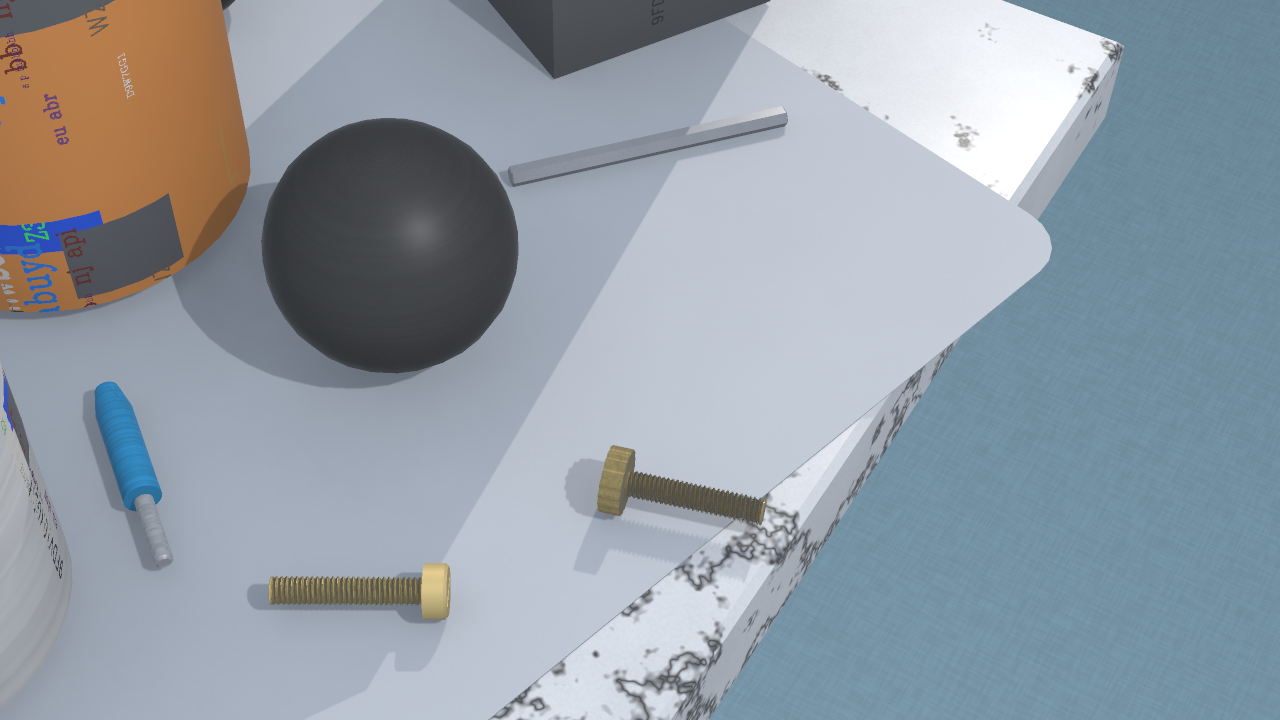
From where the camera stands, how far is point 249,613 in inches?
14.73

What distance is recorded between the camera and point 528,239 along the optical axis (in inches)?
17.56

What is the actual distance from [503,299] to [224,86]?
0.084 metres

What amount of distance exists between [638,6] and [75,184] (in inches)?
6.26

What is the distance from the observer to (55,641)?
14.24 inches

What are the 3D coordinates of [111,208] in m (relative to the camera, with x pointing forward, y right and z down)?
(0.403, -0.116, -0.033)

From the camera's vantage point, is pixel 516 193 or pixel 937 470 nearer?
pixel 516 193

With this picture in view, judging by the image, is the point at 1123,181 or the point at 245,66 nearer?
the point at 245,66

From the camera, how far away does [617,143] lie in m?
0.462

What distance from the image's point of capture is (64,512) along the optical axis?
39.0 cm

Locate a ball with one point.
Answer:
(390, 245)

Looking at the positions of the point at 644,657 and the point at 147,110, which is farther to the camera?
the point at 147,110

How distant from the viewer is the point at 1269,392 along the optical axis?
5.181ft

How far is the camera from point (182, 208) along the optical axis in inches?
16.47

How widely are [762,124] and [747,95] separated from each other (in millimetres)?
16

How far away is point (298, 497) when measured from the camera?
0.394m

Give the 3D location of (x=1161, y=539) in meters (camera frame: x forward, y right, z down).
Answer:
(1.475, 0.418, 0.144)

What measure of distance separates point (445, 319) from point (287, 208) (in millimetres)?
40
